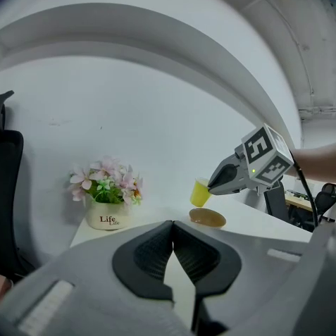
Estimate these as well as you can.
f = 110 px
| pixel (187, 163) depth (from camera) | 0.457 m |
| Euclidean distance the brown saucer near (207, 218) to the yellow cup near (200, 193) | 0.100 m |
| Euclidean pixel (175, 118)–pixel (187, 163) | 0.193 m |
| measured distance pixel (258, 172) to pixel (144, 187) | 0.359 m |
